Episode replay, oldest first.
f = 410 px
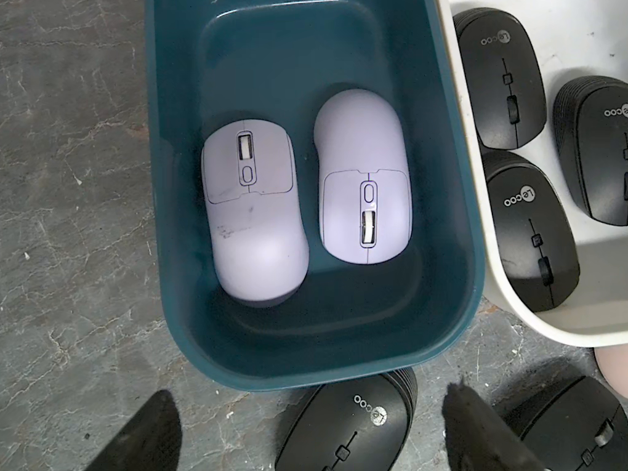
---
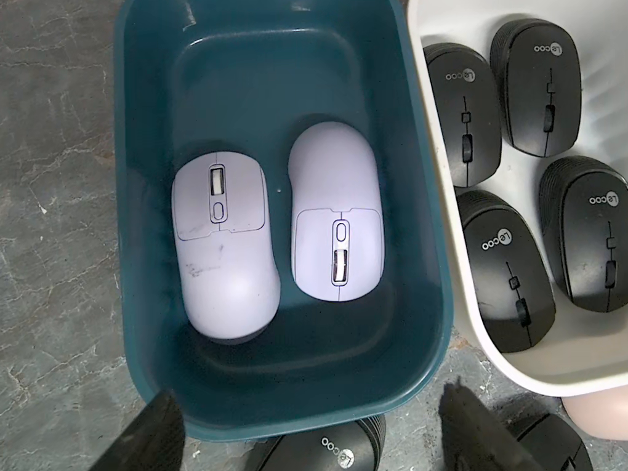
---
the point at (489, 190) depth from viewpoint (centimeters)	29.5
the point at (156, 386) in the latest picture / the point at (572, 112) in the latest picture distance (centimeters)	30.6
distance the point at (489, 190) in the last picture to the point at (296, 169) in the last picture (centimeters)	14.1
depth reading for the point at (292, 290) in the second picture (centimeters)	27.6
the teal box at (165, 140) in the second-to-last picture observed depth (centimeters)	22.2
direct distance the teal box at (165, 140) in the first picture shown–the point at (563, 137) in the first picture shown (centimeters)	25.7
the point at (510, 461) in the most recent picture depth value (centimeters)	7.0
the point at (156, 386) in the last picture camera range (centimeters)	20.6
